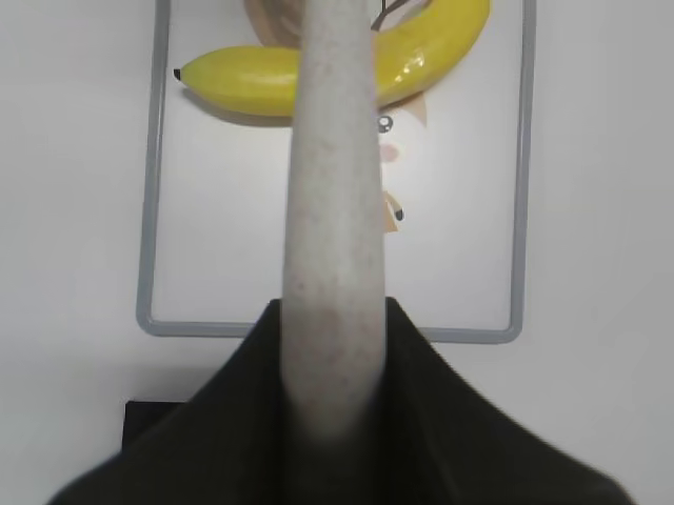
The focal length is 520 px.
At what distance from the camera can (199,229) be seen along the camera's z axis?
0.288 metres

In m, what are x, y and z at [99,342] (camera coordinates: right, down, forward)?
(-0.132, 0.060, 0.287)

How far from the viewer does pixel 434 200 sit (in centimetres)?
30.0

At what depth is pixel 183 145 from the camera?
289mm

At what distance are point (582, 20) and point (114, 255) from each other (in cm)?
30.7

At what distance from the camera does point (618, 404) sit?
1.032 ft

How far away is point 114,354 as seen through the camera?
0.287 metres

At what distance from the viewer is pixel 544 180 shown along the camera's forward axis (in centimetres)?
31.1

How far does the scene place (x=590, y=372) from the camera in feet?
1.026

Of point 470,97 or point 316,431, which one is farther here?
point 470,97

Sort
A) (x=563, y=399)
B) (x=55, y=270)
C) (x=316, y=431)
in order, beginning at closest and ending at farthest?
(x=316, y=431) < (x=55, y=270) < (x=563, y=399)

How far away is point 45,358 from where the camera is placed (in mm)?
284

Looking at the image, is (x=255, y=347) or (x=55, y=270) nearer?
(x=255, y=347)

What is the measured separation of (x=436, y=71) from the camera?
0.913 ft

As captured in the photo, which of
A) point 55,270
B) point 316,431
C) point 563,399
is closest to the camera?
point 316,431

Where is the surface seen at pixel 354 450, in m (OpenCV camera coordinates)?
(0.003, 0.038, 0.090)

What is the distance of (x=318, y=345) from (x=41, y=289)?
253mm

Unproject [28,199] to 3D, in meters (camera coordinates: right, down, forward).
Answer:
(-0.169, -0.019, 0.285)

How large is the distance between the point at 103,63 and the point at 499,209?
239 millimetres

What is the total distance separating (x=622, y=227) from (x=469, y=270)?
100mm

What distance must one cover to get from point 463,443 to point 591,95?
30.3 cm

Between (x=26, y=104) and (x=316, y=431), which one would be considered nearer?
(x=316, y=431)

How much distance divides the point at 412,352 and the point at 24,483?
287mm
